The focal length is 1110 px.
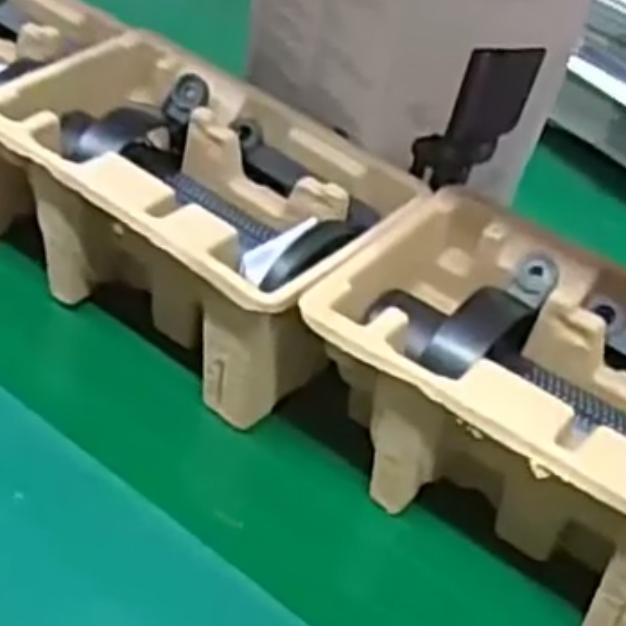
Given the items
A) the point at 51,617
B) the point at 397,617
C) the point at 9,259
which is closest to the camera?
the point at 51,617

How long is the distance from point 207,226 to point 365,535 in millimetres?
179

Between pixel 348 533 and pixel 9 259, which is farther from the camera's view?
pixel 9 259

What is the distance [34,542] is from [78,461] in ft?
0.176

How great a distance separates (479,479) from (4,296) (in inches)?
12.86

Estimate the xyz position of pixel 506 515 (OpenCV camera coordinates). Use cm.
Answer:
(9.8, 10.3, 55.9)

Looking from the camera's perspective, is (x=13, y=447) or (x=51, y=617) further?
(x=13, y=447)

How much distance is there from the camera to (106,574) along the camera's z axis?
516 millimetres

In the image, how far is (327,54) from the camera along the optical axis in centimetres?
66.2

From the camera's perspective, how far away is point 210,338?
0.579 meters

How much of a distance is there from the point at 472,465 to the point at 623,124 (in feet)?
1.288

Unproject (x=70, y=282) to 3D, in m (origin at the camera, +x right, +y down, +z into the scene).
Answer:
(-0.141, -0.018, 0.642)

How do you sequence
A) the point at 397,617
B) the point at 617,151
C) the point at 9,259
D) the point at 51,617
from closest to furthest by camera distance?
the point at 51,617, the point at 397,617, the point at 9,259, the point at 617,151

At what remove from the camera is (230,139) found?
64.0cm

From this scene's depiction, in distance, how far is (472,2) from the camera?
1.989 ft

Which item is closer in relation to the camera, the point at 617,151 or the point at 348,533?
the point at 348,533

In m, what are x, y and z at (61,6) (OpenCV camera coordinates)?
(-0.163, -0.198, 0.731)

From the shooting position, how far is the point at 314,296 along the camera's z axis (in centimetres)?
52.9

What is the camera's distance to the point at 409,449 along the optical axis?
1.762 feet

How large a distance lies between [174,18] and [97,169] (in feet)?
1.943

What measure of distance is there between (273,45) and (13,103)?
167 millimetres

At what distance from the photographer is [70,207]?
61.1cm

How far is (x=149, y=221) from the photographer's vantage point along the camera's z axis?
1.825 feet
